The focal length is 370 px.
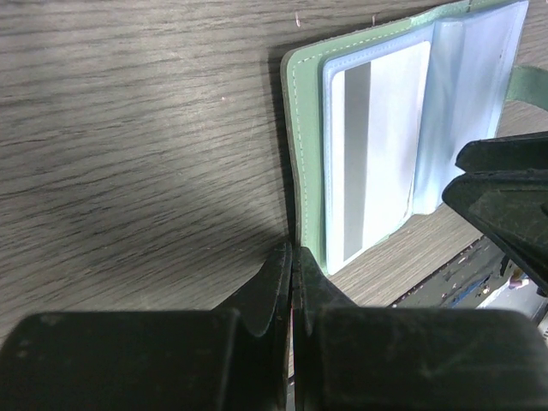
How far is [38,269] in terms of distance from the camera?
0.097 meters

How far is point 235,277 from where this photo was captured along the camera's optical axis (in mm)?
142

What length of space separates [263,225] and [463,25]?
0.378 ft

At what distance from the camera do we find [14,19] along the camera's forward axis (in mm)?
74

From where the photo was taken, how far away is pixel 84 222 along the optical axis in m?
0.099

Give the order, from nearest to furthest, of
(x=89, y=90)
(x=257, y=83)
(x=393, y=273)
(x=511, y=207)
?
(x=89, y=90)
(x=257, y=83)
(x=511, y=207)
(x=393, y=273)

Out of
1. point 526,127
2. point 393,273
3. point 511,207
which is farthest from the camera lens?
point 526,127

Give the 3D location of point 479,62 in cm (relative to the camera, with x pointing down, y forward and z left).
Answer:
(-6.7, 16.6, -9.6)

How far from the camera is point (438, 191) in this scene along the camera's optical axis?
195mm

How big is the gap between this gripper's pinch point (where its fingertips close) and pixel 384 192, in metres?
0.055

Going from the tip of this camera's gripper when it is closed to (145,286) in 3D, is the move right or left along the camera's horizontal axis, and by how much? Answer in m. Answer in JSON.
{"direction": "left", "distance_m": 0.046}

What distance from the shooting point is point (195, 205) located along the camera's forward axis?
0.385 feet

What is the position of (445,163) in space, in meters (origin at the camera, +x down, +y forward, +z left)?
(-0.022, 0.185, -0.089)

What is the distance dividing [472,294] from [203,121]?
0.339 meters

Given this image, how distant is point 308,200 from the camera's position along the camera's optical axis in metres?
0.140

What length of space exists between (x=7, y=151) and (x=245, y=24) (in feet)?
0.215

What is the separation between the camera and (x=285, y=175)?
13.5 centimetres

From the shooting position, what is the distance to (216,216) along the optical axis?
0.124m

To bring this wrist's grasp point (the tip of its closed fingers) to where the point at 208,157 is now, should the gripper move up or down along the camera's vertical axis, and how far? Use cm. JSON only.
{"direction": "up", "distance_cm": 3.3}

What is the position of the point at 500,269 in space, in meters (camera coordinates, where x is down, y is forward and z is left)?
(0.067, 0.370, -0.237)

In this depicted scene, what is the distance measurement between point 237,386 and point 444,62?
6.21 inches

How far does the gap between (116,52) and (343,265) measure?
0.127m

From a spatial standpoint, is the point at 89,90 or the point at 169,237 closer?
the point at 89,90

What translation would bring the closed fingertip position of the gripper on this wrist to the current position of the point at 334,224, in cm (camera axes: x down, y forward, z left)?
(-1.1, 0.4, -1.9)

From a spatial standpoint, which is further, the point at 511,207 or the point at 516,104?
the point at 516,104

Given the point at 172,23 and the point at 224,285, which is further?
the point at 224,285
